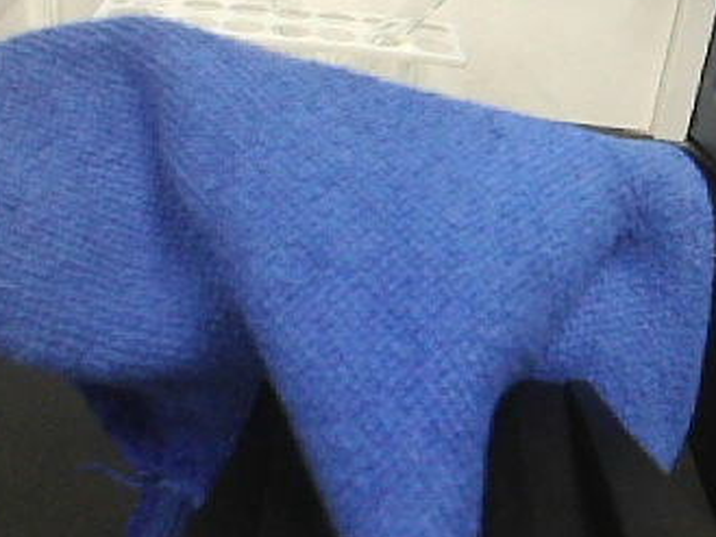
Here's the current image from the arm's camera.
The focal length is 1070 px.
1. What depth does the camera see the spot at 212,185 at?
A) 10.8 centimeters B) 20.1 centimeters
A) 10.8 centimeters
2. What is the direct line distance between the spot at 593,425 and the spot at 418,511?
A) 9.3 centimeters B) 2.1 centimeters C) 1.0 centimeters D) 4.5 centimeters
B) 2.1 centimeters
3. How far would I have to move to get from the spot at 590,59 to the spot at 212,185 in a straight line?
A) 19.4 centimeters B) 47.5 centimeters C) 74.3 centimeters D) 30.3 centimeters
C) 74.3 centimeters
4. Say whether the spot at 593,425 is located less than 20 centimeters from the camera that shot this.
A) No B) Yes
B) Yes
5. closer to camera: the spot at 405,138 or the spot at 590,59?
A) the spot at 405,138 B) the spot at 590,59
A) the spot at 405,138
6. For this image, determine the depth of the spot at 146,53.
A) 11.6 centimeters B) 6.3 centimeters
A) 11.6 centimeters
